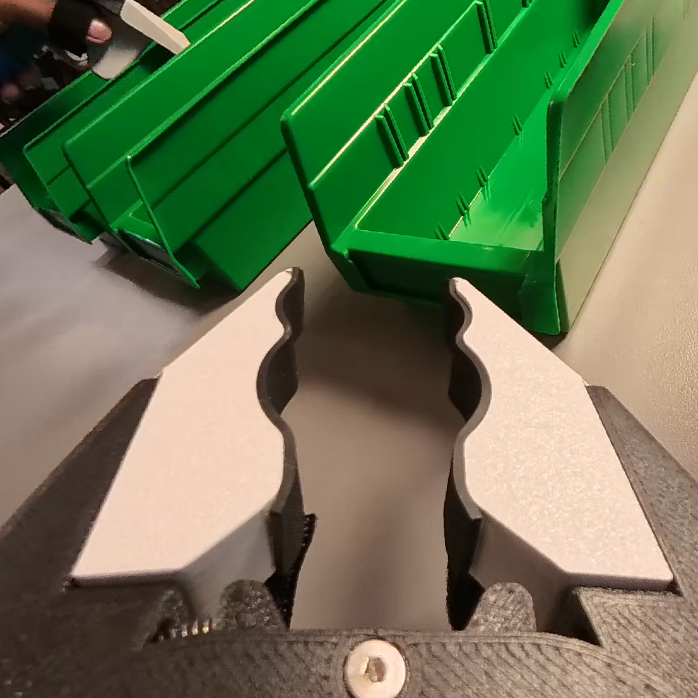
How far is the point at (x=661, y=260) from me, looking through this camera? Depth: 20 centimetres.
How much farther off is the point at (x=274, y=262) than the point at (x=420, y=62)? Approximately 10 centimetres.
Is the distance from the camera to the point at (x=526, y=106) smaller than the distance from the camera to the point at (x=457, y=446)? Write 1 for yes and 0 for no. 0
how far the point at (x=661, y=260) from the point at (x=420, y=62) roughly 13 centimetres
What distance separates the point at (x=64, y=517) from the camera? Maybe 7 centimetres.
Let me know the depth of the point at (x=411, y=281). Roughly 20 centimetres.
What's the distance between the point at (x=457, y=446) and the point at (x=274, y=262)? Around 26 centimetres, point to point.
